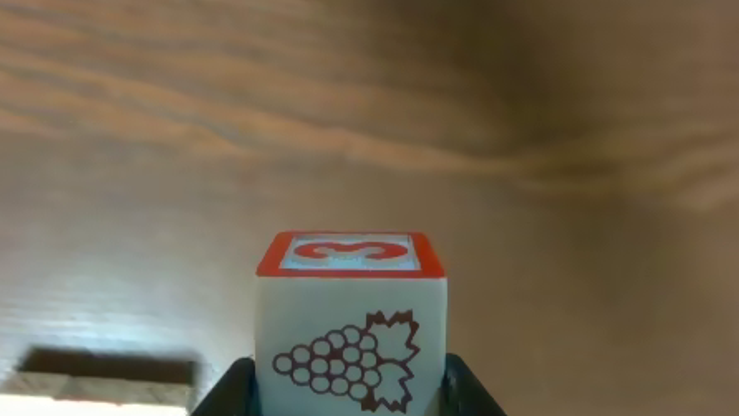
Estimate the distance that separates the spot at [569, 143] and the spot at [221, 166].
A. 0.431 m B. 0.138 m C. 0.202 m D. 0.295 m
C

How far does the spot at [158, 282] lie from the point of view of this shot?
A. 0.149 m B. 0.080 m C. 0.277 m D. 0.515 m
C

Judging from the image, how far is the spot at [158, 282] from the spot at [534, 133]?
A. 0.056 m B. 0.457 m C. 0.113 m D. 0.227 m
D

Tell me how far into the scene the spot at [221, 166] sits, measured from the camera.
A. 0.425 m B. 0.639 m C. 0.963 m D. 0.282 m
D

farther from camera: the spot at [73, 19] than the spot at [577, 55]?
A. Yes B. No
B

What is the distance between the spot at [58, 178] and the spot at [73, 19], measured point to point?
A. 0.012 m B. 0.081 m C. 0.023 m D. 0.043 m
B

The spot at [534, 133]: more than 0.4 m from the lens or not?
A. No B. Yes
A

